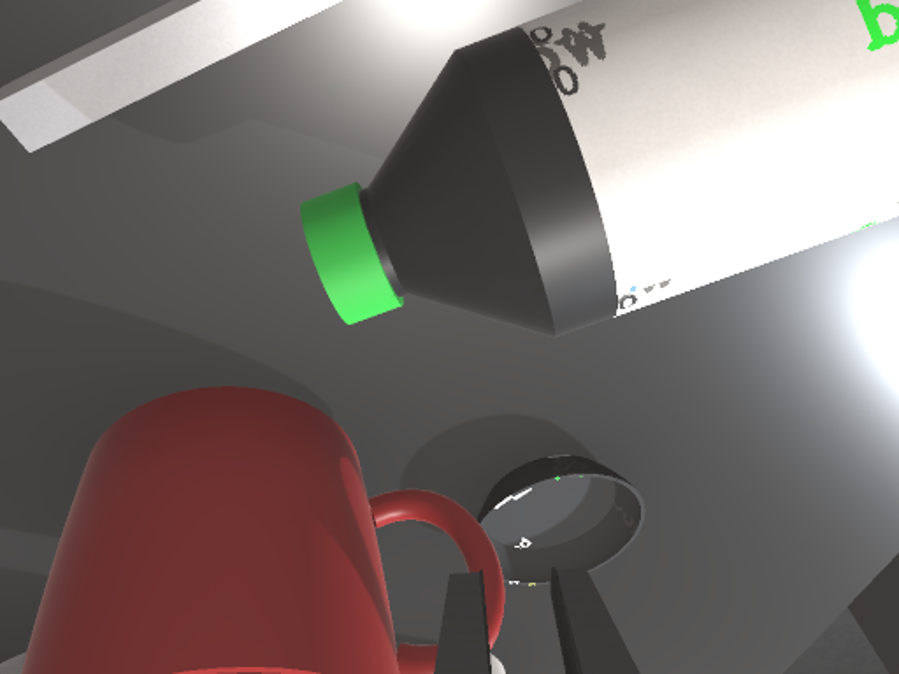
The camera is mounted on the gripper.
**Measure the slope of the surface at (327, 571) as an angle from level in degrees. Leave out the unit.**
88

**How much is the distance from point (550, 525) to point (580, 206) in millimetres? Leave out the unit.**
196

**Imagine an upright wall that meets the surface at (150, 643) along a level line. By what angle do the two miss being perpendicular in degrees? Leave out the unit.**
90

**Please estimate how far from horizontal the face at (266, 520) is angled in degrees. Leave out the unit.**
88

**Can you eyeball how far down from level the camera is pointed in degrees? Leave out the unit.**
49

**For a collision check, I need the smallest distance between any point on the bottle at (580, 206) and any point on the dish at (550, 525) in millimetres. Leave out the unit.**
94

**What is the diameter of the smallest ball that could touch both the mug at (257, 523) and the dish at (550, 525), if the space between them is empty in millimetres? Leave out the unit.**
24

